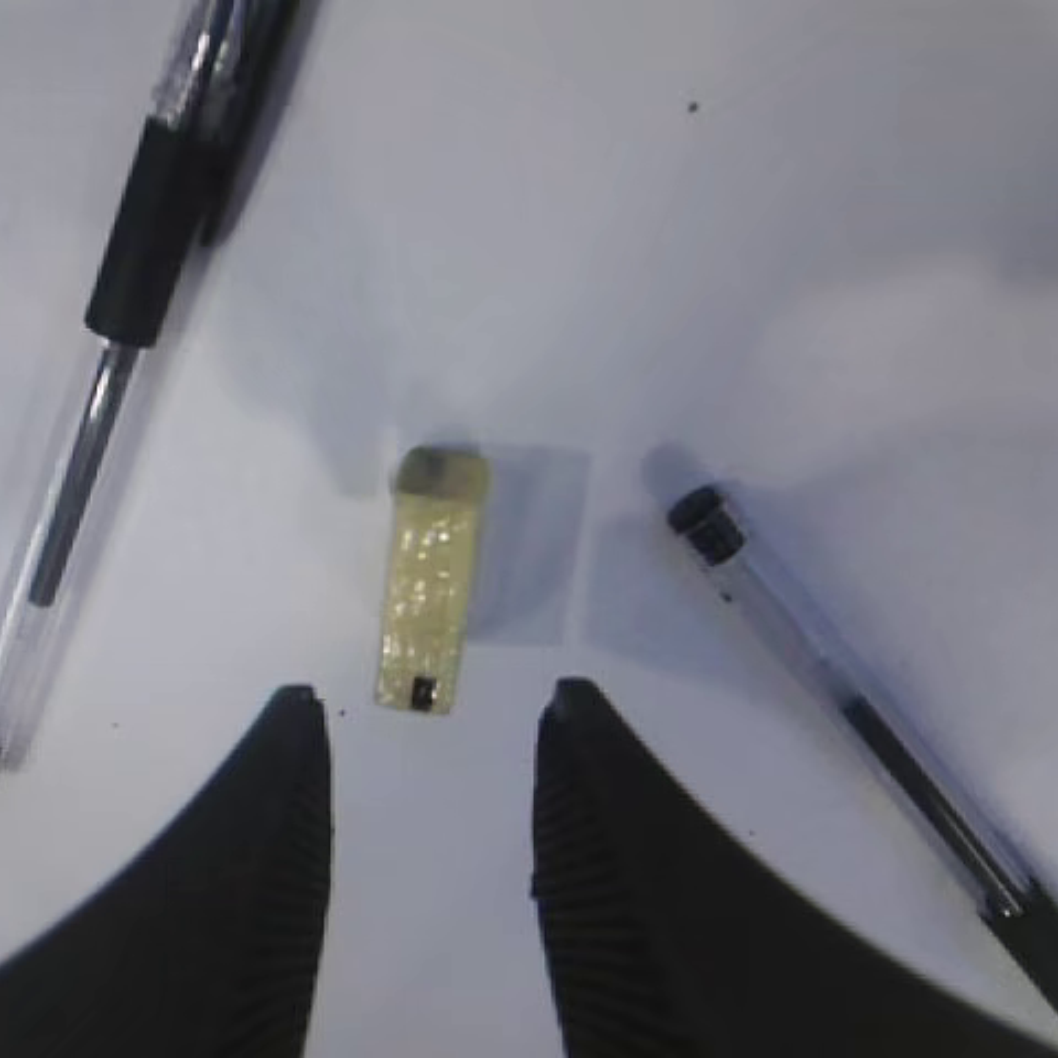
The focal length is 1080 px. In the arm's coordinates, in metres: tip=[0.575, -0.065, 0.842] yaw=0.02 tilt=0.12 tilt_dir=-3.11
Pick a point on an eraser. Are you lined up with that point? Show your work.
Eraser: pixel (435, 580)
Spot straight below the gripper: (445, 599)
Error right in the picture ≈ -0.001 m
Error up in the picture ≈ 0.002 m
Picture right, in the arm's axes = (cos(yaw), sin(yaw)) = (cos(0.02), sin(0.02)) = (1.000, 0.020)
Picture up, in the arm's axes = (-sin(yaw), cos(yaw)) = (-0.020, 1.000)
Move = error right × picture right + error up × picture up = -0.001 × (1.000, 0.020) + 0.002 × (-0.020, 1.000) = (-0.001, 0.002) m
Goal = tip + move = (0.575, -0.065) + (-0.001, 0.002) = (0.574, -0.063) m
Distance to move = √((-0.001)² + 0.002²) = 0.002 m
Lined up (within 0.02 m)? 0.002 < 0.02, so yes
